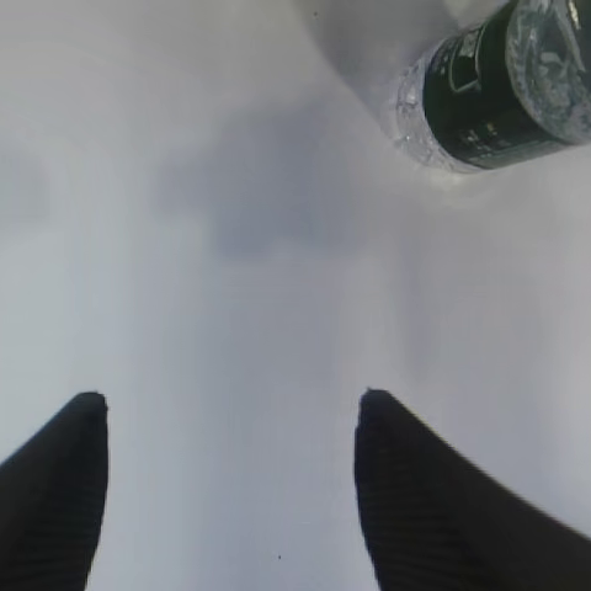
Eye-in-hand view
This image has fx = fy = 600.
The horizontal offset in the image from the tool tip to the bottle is 88 millimeters to the right.
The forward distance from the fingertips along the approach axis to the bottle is 95 millimeters.
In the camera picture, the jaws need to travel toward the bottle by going up.
